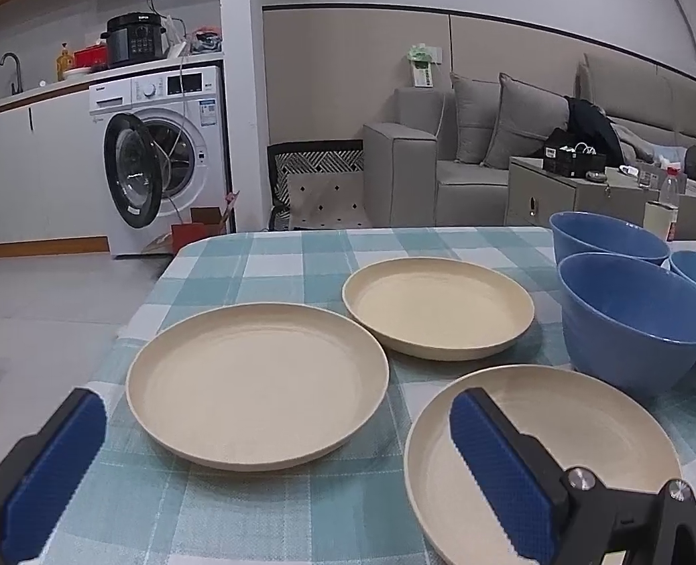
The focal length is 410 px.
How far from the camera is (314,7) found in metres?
1.863

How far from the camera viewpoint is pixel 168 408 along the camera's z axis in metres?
0.276

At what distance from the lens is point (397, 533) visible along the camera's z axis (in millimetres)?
200

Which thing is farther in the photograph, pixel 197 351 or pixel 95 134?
pixel 95 134

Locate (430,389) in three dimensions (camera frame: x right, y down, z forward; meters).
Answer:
(0.068, 0.085, 0.320)

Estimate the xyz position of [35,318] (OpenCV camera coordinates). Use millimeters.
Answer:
(-1163, 146, 1221)

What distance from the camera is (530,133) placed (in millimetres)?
1731

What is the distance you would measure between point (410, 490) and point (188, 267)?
443 millimetres

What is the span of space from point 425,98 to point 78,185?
184.4 cm

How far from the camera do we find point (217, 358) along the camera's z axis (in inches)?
13.23

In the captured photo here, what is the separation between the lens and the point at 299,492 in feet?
0.740

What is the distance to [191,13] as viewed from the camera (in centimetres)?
181.0

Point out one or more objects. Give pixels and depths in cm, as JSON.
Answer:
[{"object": "checked tablecloth", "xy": [283, 563], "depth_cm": 17.9}]

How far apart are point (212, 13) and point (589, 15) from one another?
239.9 centimetres

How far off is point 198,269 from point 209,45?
58.38 inches

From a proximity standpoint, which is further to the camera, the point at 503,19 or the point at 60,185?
the point at 503,19

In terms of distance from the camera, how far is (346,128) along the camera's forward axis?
7.098 ft

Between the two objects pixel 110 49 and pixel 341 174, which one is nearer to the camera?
pixel 110 49
